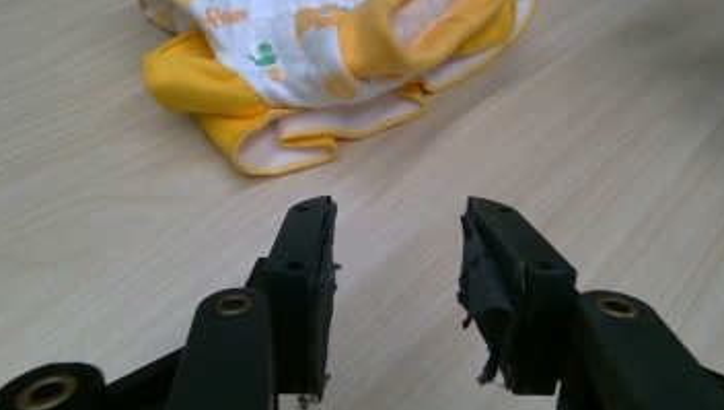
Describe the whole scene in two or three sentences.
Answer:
A light wood-grain surface fills most of the view, with a bunched-up yellow and white cloth item at the top, its white part printed with orange and green designs. Two black gripper fingers with worn, ragged inner pads reach in from the bottom, spread apart with nothing between them. Brass-coloured rings are visible at the gripper's joints.
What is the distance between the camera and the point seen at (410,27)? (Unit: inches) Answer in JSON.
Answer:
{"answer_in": 8.0}
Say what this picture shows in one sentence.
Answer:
A black two-fingered gripper is open above a pale wood-grain surface, with a crumpled yellow and white printed piece of fabric lying beyond it.
